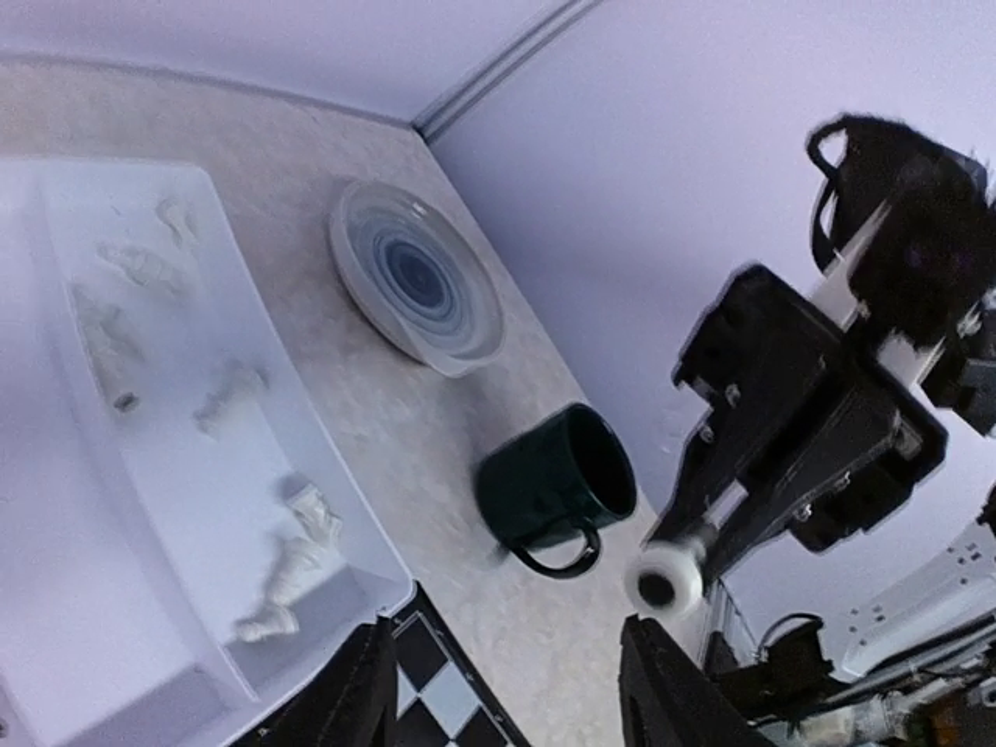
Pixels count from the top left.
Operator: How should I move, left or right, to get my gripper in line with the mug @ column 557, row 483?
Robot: Right.
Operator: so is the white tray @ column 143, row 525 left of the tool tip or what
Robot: Yes.
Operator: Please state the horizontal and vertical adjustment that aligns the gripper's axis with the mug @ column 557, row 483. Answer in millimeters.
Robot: 37mm right, 126mm down.
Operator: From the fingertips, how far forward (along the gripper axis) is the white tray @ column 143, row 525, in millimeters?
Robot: Approximately 69mm.
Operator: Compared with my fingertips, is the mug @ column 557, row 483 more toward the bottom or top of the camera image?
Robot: Top.
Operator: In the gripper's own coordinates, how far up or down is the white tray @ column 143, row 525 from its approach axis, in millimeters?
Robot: 41mm down.
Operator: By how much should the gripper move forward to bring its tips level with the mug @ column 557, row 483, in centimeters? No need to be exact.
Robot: Approximately 22cm.
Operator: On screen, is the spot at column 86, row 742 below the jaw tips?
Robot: Yes.
